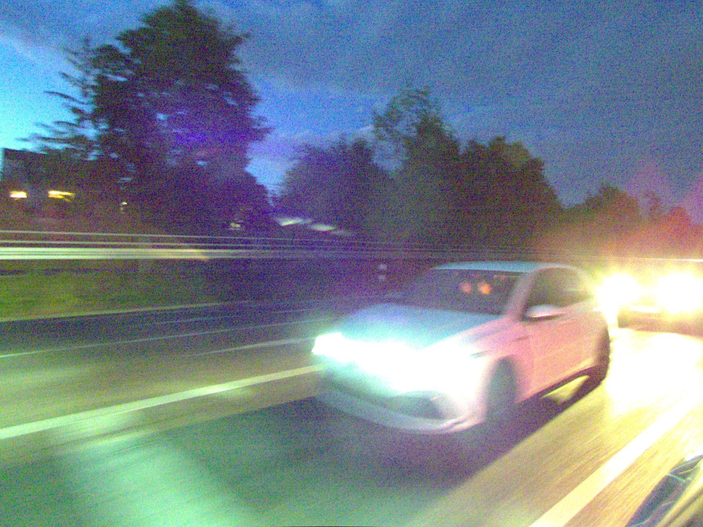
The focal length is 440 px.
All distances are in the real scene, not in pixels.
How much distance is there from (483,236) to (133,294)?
25948 mm

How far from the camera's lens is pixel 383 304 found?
4889mm

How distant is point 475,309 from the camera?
4270mm

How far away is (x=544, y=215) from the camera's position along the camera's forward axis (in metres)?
36.4

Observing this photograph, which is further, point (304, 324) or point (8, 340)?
point (304, 324)

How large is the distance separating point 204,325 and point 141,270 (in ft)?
16.8

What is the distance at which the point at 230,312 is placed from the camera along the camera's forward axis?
1145 centimetres

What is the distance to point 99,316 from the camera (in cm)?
1044

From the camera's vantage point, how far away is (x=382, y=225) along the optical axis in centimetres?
2590

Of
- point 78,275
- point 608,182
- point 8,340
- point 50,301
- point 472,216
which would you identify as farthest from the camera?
point 608,182

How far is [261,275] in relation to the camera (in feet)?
51.6

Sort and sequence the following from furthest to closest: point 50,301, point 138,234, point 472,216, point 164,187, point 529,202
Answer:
point 529,202 → point 472,216 → point 164,187 → point 138,234 → point 50,301

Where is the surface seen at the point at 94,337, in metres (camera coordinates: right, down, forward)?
(-4.75, 1.31, 7.84)

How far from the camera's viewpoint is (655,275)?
11648 millimetres

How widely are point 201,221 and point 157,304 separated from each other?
8274 mm

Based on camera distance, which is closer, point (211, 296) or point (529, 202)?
point (211, 296)

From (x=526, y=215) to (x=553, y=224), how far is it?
8.75m

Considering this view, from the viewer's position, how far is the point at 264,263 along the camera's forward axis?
19.8 m

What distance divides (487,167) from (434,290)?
30.5m

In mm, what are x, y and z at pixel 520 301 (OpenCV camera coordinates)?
(1596, 350, 4210)

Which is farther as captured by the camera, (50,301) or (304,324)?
(50,301)

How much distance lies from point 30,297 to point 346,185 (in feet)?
55.2

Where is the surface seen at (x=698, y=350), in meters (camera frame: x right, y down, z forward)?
(5.51, 1.33, 7.23)
